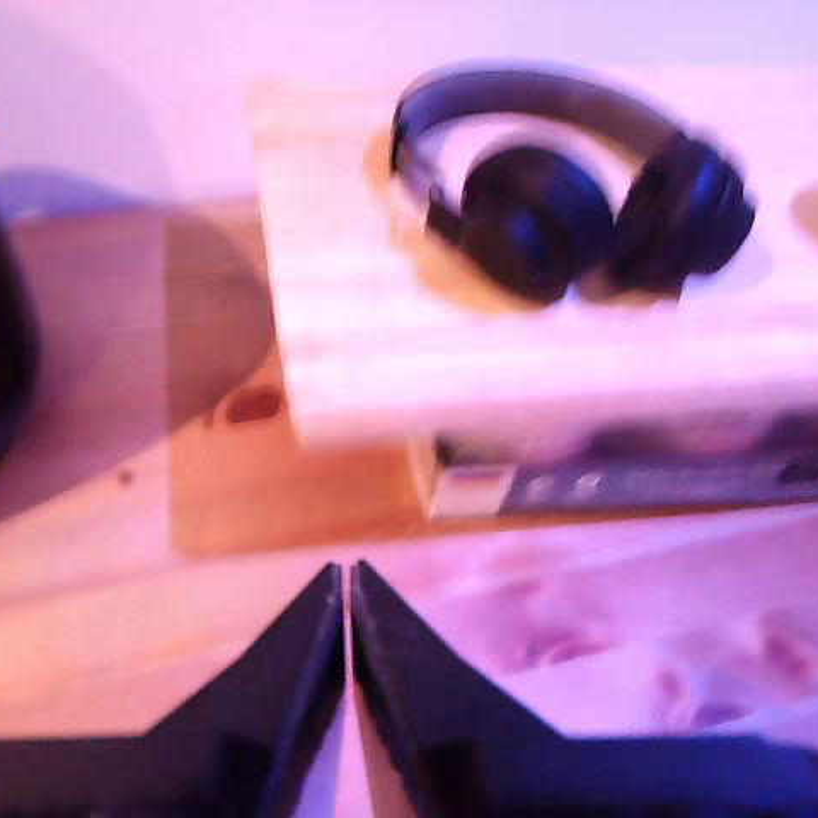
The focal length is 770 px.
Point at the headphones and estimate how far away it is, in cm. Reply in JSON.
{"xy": [571, 190], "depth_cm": 33.1}
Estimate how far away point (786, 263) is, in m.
0.398
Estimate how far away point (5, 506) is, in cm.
44.4
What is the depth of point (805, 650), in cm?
41.4
